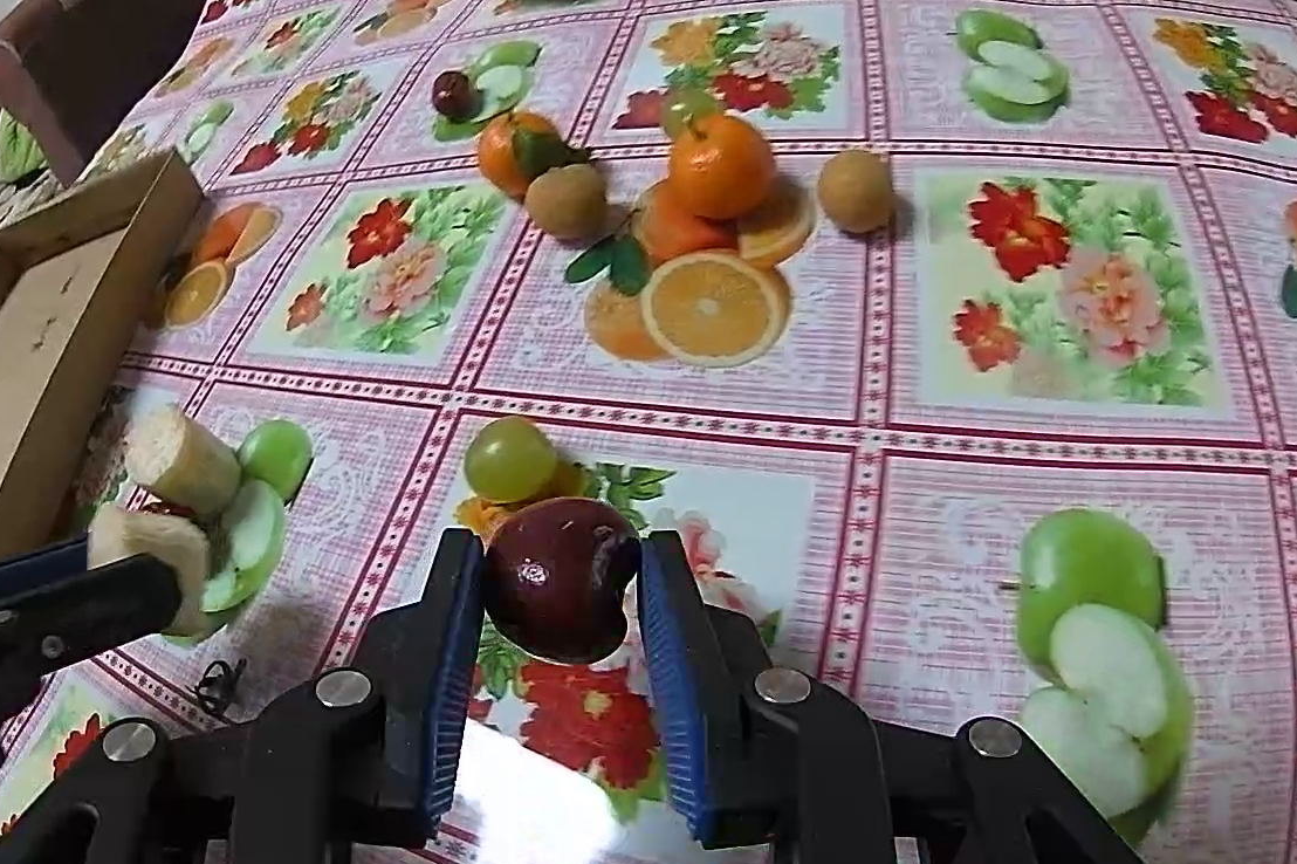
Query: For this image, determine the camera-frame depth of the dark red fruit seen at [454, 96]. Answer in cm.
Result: 32.9
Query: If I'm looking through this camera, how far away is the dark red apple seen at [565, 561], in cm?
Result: 11.7
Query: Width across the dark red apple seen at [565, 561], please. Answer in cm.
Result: 2.4
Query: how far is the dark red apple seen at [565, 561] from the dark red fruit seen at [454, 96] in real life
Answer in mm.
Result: 272
